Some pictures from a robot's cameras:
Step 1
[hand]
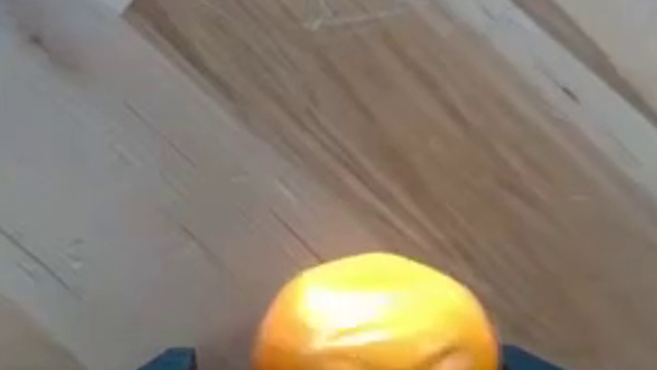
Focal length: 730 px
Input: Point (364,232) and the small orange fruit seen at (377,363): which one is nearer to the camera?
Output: the small orange fruit seen at (377,363)
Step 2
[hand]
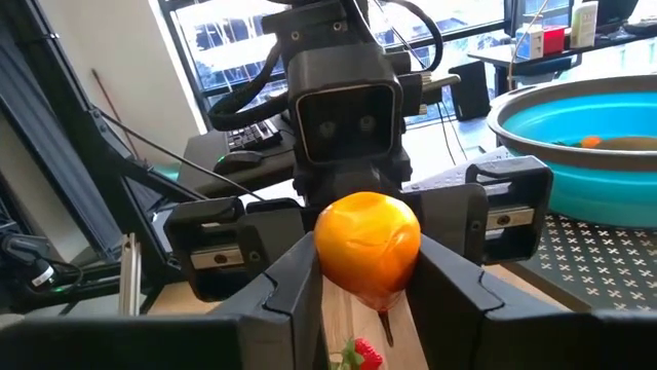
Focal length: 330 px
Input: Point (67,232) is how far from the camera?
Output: 236.5cm
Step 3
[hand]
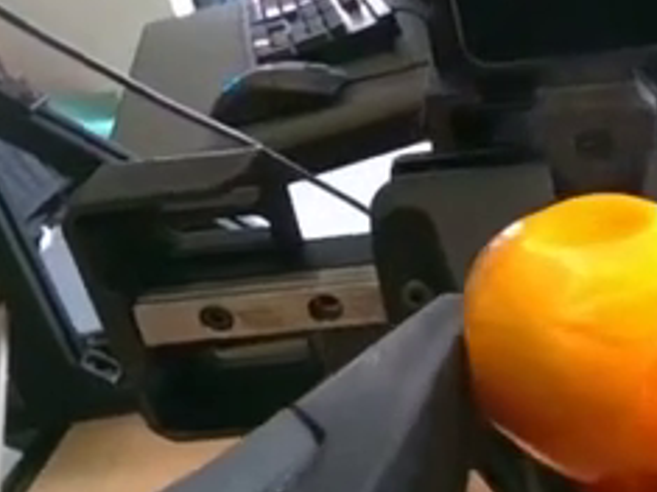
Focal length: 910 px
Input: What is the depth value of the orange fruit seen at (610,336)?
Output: 8.5cm
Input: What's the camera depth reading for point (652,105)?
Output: 14.4cm
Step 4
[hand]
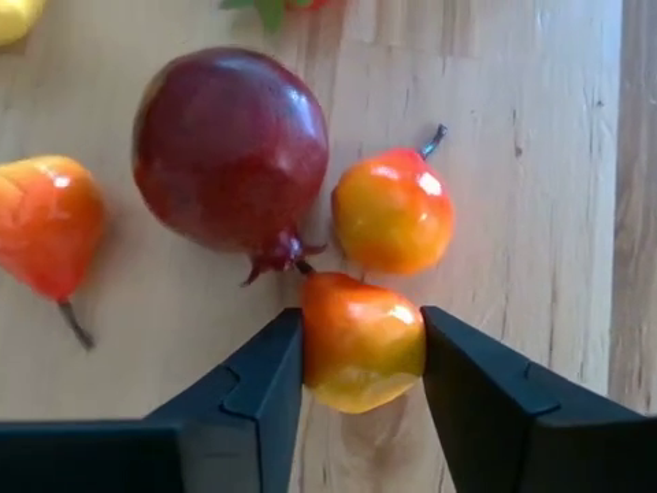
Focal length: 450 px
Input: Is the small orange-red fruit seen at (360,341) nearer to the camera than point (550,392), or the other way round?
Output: point (550,392)
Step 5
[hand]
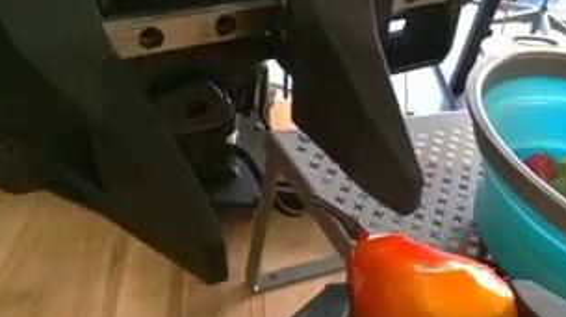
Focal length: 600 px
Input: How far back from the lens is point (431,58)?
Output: 21.3cm
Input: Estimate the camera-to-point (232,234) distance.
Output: 49.2cm
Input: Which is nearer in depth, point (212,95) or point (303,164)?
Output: point (212,95)
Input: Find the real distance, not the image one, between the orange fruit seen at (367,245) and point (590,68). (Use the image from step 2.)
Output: 359.9cm
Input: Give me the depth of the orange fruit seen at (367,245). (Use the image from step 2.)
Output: 8.2cm
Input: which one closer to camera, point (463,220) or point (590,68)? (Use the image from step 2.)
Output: point (463,220)
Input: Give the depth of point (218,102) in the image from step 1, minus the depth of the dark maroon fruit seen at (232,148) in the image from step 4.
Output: 2.9cm
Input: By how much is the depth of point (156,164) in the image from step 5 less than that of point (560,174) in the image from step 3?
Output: 3.6cm
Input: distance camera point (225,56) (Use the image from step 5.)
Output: 17.7cm
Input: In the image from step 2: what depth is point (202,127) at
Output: 321.3cm
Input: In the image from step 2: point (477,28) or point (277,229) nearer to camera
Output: point (277,229)
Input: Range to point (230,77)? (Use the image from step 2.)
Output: 318.1cm
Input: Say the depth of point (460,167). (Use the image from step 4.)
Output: 13.2cm
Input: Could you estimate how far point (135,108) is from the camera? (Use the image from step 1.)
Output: 11.2cm
